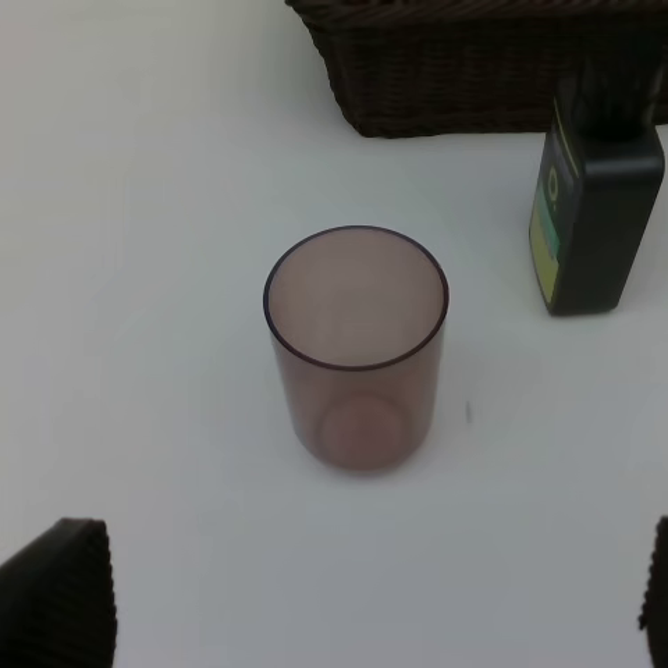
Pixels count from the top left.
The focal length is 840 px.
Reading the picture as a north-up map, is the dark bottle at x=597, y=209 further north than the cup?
yes

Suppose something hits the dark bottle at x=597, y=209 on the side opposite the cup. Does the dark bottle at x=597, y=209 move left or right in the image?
left

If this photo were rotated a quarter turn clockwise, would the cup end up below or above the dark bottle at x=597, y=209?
above

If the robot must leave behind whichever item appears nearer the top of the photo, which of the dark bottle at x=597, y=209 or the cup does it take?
the cup

